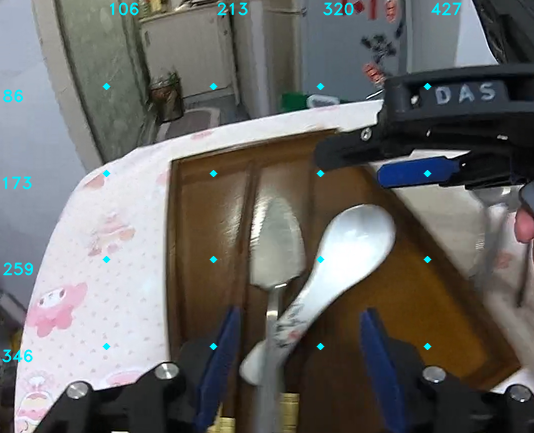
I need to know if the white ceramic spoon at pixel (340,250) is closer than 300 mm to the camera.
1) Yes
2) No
1
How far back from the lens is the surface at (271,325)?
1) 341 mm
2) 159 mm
2
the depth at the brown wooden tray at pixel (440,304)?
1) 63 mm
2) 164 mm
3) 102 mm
2
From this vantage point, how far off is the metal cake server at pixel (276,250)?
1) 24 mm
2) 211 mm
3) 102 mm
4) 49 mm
2
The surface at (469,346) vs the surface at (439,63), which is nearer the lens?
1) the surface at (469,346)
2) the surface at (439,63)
1
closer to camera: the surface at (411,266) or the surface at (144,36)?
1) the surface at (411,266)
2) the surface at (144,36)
1
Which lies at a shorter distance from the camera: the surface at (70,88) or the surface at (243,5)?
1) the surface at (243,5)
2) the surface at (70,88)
2
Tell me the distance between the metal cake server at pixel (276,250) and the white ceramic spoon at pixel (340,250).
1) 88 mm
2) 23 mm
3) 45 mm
3
